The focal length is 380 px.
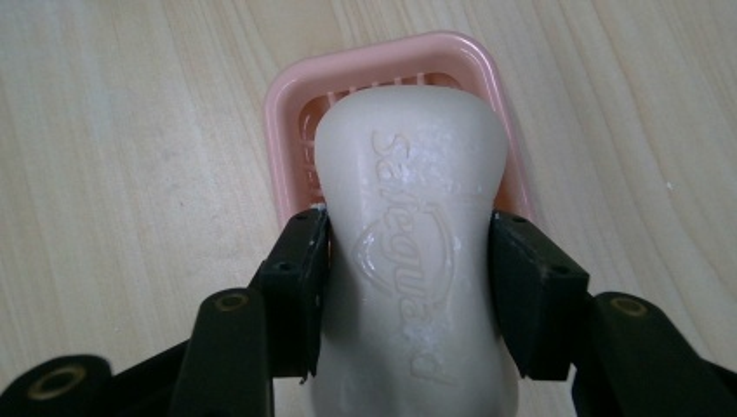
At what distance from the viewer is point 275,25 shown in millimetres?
172

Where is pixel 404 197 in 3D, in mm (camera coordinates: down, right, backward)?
(-2, 7, -74)

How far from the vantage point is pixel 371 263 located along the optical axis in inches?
3.04

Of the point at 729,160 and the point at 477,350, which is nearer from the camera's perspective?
the point at 477,350

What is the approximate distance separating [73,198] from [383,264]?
0.16m

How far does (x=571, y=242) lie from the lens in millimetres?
156

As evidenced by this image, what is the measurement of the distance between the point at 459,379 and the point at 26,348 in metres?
0.19

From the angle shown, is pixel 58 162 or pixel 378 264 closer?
pixel 378 264

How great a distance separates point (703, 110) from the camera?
6.22 inches

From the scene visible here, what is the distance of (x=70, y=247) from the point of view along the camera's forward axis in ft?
0.55

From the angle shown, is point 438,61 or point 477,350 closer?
point 477,350

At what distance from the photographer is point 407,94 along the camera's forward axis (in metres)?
0.08

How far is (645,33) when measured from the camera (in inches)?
6.38

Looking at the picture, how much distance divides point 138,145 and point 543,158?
17.9 centimetres

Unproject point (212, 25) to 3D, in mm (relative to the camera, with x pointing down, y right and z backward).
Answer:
(-85, -72, -173)

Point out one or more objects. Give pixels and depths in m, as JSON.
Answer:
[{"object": "pink slotted soap dish", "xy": [285, 103], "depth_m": 0.133}]

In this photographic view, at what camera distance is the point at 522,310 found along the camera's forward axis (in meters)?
0.07
